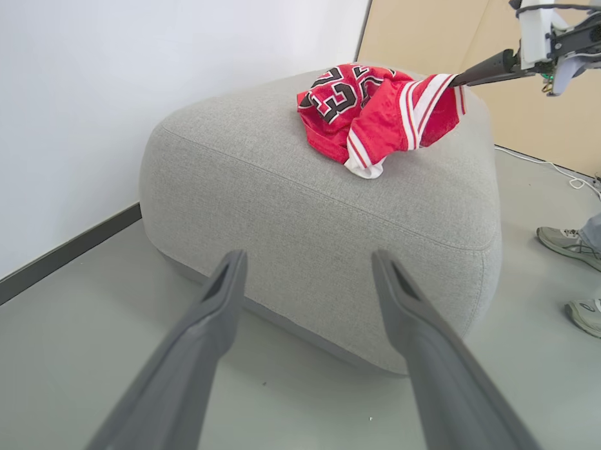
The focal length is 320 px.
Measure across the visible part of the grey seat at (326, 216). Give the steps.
Actual span ~ 52.3 cm
Edges: (138, 186), (501, 244)
Apparent span = sqrt((501 - 138)**2 + (244 - 186)**2) = 368 px
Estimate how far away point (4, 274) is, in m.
0.528
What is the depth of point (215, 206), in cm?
43.9
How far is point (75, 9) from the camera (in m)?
0.464
